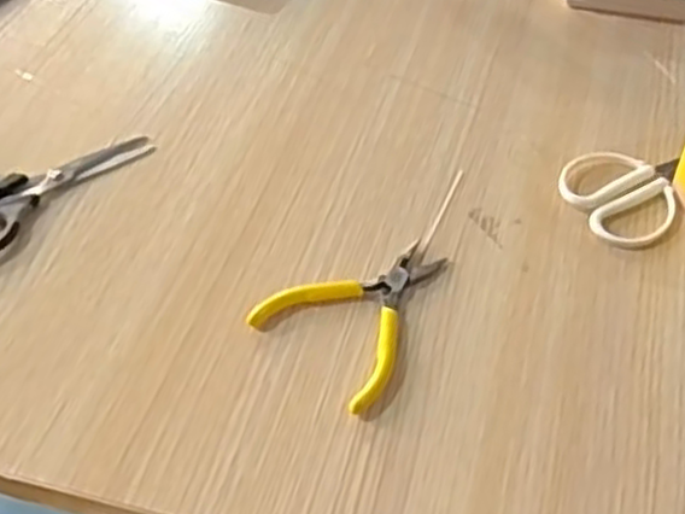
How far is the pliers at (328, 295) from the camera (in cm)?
51.0
